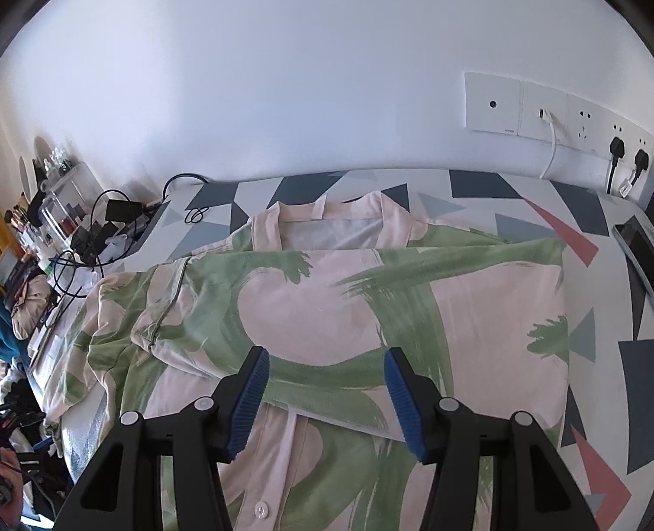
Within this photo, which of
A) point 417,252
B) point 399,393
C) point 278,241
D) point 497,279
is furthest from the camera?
point 278,241

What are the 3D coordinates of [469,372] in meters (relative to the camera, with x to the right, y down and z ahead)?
(0.101, 0.074, 0.158)

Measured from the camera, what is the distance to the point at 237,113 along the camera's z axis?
1.202 feet

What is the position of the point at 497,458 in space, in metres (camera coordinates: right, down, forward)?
(0.055, 0.060, 0.055)

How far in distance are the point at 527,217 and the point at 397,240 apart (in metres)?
0.177

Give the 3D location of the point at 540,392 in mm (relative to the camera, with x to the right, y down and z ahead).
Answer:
(151, 85, 126)

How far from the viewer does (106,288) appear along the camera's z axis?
0.983 ft

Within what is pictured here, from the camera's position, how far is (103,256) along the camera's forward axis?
422mm

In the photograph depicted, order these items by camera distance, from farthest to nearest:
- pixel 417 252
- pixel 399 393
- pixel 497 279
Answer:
pixel 417 252
pixel 497 279
pixel 399 393

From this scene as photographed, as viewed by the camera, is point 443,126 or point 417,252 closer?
point 417,252

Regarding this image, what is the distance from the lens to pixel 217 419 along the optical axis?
0.220ft

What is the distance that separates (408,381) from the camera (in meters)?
0.087

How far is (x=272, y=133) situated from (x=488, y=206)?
13.15 inches

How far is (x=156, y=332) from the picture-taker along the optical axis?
9.49 inches

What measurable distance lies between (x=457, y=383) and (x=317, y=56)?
1.301 feet

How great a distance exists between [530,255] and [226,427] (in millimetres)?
270

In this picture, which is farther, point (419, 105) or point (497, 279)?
point (419, 105)

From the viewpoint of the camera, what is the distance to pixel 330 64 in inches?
11.22

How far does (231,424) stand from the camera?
66 mm

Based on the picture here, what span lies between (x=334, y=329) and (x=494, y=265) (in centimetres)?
15.7

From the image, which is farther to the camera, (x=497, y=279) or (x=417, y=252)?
(x=417, y=252)

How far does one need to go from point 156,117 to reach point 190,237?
0.893 ft

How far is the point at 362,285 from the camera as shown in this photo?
0.770 ft
